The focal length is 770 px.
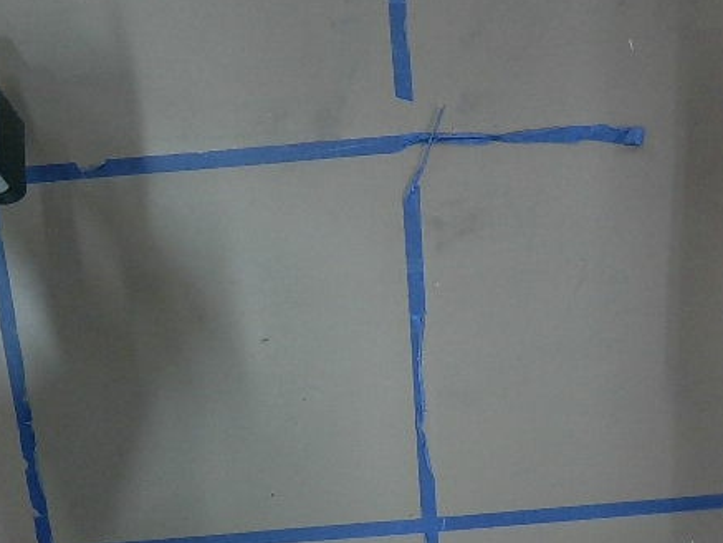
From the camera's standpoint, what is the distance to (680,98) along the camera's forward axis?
441 millimetres

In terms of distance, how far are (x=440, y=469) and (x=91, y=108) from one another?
29.8 cm

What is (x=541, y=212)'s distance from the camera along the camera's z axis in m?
0.450

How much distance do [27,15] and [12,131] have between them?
0.087 metres

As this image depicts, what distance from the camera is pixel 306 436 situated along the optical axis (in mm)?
470

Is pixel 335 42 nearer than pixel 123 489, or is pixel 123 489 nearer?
pixel 335 42

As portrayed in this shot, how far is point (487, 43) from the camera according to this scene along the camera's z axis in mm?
433

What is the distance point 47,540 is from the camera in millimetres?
478

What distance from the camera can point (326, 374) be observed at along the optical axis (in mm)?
464

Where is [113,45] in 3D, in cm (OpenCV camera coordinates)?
(-13.8, -12.5, 42.8)

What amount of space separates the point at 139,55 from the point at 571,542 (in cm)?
39.4

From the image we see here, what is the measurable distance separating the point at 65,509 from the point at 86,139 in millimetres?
229

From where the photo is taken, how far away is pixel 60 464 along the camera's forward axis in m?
0.470

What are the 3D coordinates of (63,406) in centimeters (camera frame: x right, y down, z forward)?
(-18.1, 8.2, 46.3)

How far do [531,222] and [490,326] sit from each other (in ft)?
0.218

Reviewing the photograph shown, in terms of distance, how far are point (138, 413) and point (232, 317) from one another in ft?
0.277

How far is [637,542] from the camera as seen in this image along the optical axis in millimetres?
488

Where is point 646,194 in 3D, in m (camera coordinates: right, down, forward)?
(0.165, -0.045, 0.449)

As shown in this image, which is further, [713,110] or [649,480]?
[649,480]

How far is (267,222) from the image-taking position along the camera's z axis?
1.467ft
